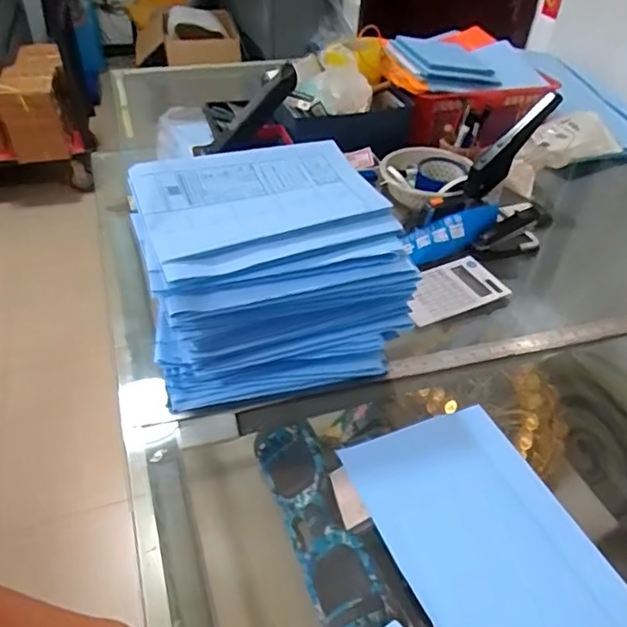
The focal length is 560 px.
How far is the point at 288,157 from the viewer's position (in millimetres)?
783

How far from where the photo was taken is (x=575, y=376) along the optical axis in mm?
1999

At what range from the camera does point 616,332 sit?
89.1 cm

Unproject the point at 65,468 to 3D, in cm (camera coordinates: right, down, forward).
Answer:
(-86.6, 54.4, 196.7)

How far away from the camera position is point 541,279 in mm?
1680

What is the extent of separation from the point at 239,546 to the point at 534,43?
179.9 centimetres

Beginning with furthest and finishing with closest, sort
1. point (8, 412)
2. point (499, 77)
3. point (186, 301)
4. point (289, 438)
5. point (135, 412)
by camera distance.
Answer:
point (8, 412) → point (289, 438) → point (499, 77) → point (135, 412) → point (186, 301)

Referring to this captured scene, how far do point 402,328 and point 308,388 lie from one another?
15.2 centimetres

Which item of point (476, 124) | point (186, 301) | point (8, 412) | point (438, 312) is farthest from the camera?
point (8, 412)

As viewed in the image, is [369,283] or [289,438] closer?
[369,283]

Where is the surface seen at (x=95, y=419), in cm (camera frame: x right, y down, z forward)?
(-80.8, 39.4, 208.1)

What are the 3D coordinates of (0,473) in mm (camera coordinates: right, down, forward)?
(-1061, 541, 1906)

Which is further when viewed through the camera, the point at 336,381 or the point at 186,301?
the point at 336,381

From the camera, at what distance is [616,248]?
153.1 centimetres

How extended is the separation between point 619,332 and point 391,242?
1.492 ft

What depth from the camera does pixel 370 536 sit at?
4.490 feet

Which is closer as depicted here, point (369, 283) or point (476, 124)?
point (369, 283)

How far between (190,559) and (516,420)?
109.0 cm

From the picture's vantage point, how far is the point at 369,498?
69.4 cm

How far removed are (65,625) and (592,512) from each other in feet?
4.69

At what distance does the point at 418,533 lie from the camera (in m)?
0.70

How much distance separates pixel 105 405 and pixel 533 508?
1791 mm

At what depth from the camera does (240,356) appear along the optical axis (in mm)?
708
